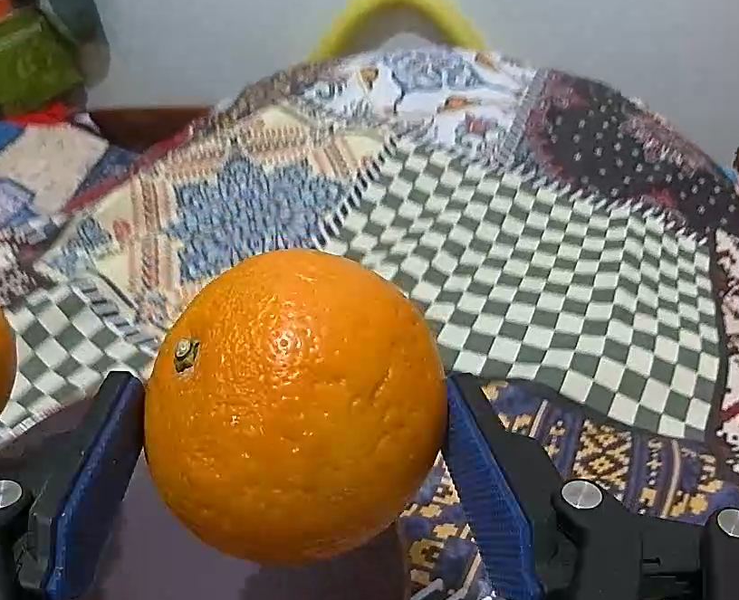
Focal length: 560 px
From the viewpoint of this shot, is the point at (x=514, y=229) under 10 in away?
No.

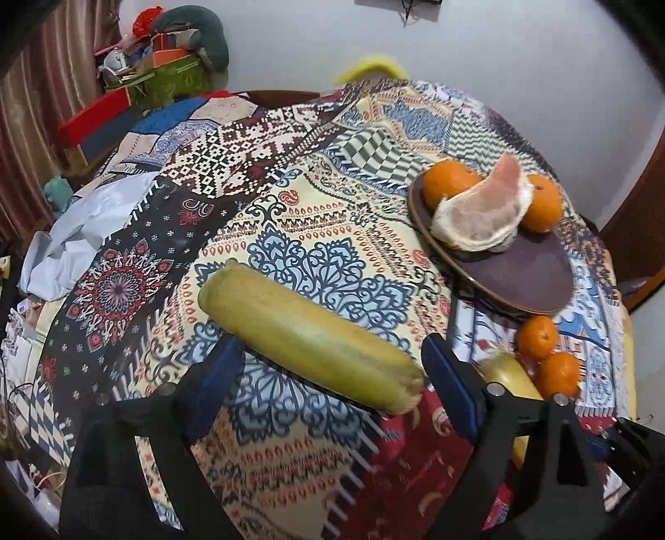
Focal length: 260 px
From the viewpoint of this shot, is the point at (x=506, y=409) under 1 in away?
No.

